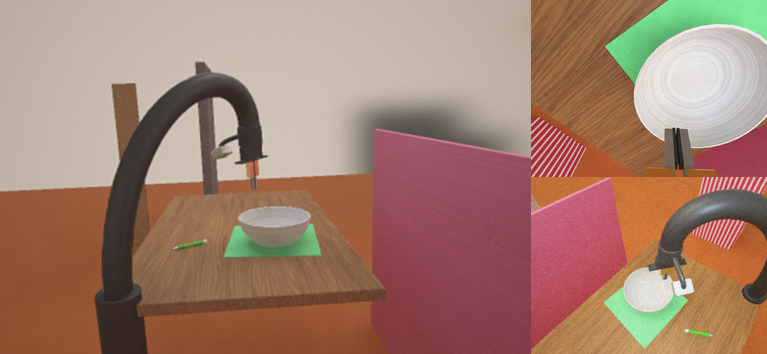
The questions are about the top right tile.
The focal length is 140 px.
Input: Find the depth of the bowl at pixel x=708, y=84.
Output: Its depth is about 26 cm.
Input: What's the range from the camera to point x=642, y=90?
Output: Somewhere near 23 cm.
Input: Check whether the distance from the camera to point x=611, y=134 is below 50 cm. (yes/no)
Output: Yes
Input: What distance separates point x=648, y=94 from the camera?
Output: That's 25 cm.
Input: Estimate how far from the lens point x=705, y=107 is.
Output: Depth: 28 cm.
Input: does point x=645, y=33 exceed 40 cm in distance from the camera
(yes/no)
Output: No
